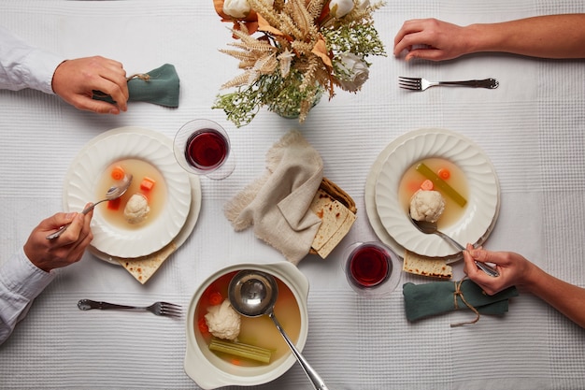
Q1. What's the z-distance of the silver fork at (152, 308) from the camera?
a) 95.1 inches
b) 46.5 inches
A1. b

Q2. Please tell me the depth of the beige linen napkin at (282, 198) as seen from the camera.
a) 76.5 inches
b) 47.0 inches
A2. b

Q3. Tell me how far into the scene the dark green cloth napkin at (446, 298) sits, measured from the camera.
a) 94.1 inches
b) 46.7 inches
A3. b

Q4. Q: distance between the celery stick at (241, 350) and the silver spoon at (435, 230)?
a) 5.6 inches
b) 15.9 inches
c) 9.4 inches
A4. b

